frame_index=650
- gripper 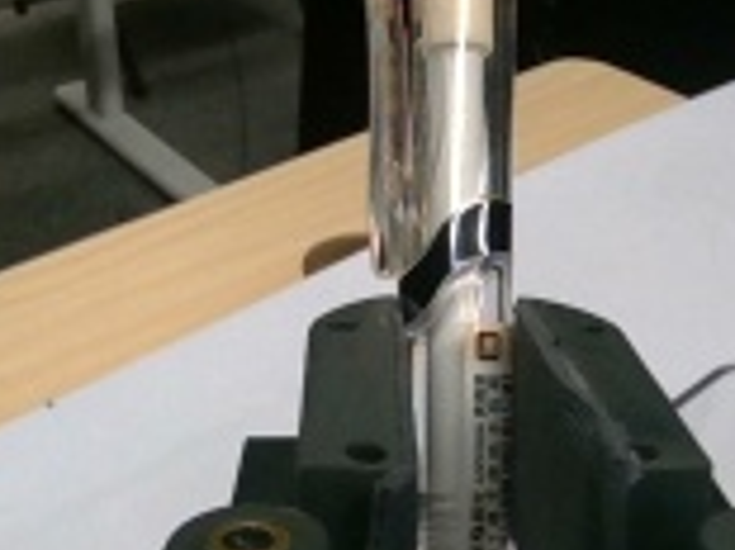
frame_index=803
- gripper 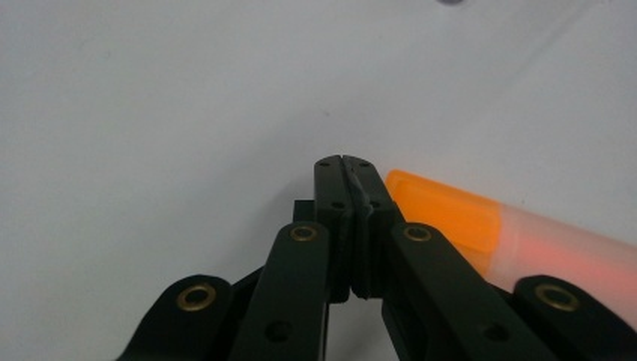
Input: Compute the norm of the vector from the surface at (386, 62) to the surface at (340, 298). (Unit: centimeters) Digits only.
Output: 10.5
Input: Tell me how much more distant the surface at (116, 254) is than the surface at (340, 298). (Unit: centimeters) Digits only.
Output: 3.5
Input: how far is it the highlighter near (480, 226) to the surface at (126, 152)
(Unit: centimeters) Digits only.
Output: 13.2
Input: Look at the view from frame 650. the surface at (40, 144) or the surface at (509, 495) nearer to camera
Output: surface at (509, 495)
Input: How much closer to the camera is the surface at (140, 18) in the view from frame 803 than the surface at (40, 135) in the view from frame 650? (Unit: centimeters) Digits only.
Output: 160.1
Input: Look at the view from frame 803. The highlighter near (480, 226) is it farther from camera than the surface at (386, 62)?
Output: No.
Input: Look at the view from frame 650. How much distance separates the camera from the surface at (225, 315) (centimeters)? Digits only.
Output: 38.7
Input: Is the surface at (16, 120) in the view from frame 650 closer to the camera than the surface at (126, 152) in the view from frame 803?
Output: No.
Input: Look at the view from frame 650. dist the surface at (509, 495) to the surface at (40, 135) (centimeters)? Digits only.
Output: 177.0
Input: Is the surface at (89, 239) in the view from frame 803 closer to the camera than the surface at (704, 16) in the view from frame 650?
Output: Yes.
